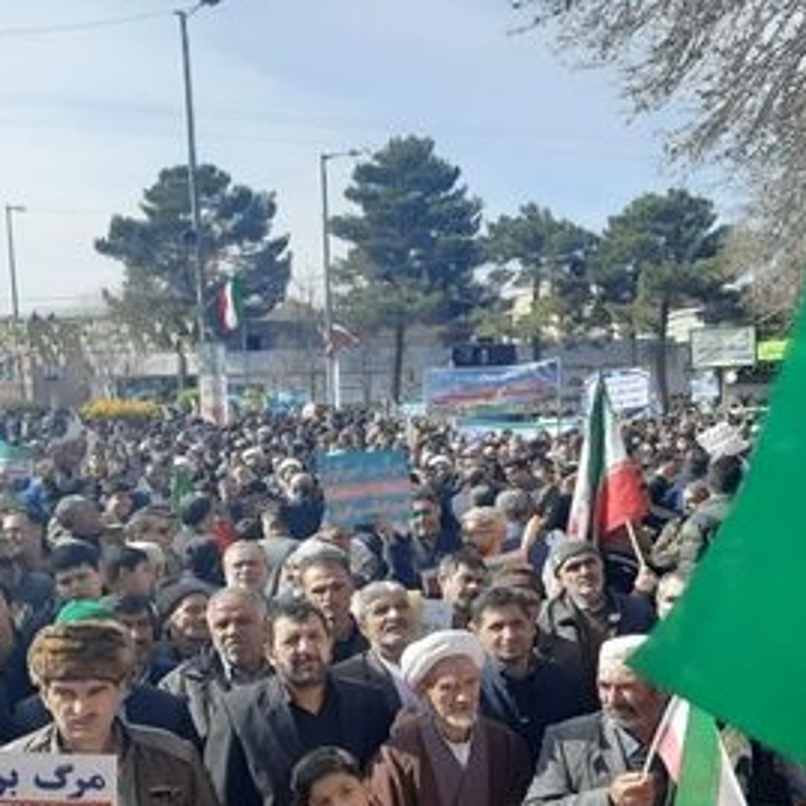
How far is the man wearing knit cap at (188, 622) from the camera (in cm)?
560.9
